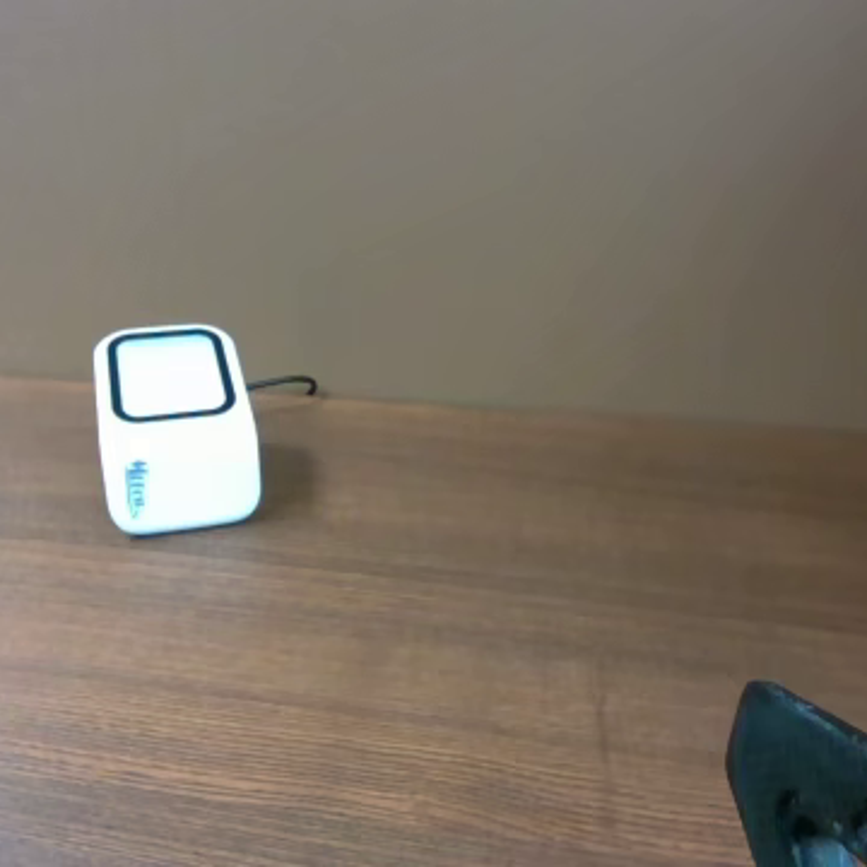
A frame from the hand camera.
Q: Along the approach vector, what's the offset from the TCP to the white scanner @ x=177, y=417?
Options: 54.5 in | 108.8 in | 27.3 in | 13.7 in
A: 13.7 in
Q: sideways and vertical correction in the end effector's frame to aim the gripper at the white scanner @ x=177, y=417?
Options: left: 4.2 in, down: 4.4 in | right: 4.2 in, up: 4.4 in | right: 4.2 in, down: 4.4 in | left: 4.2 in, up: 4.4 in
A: left: 4.2 in, down: 4.4 in
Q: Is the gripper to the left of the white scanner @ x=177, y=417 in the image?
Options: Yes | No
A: No
